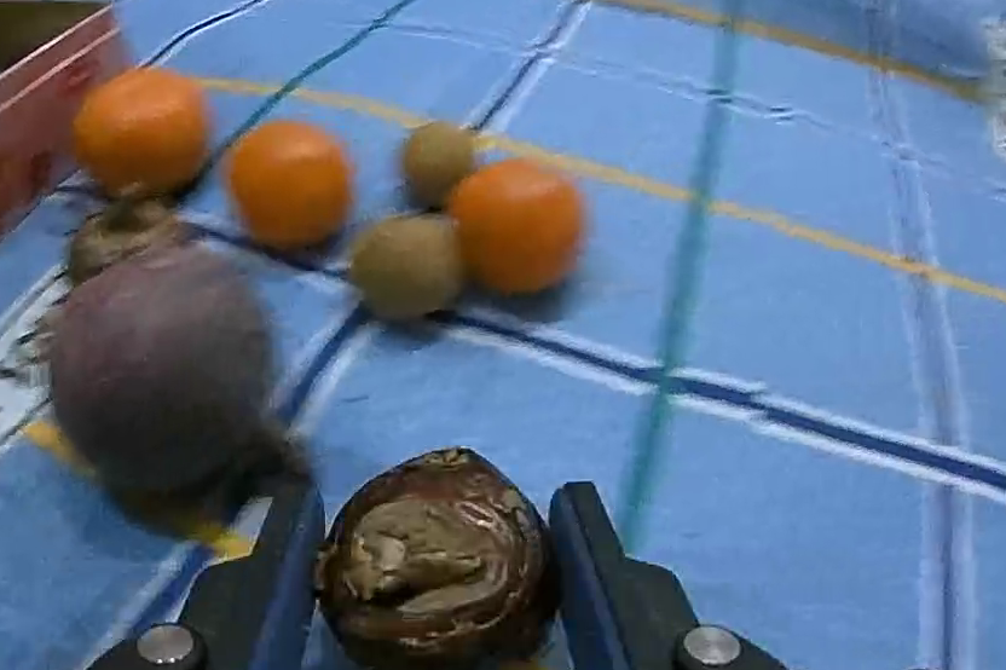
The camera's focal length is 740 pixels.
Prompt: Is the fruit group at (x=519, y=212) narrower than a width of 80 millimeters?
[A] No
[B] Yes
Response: [B] Yes

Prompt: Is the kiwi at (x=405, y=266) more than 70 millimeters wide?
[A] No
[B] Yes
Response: [A] No

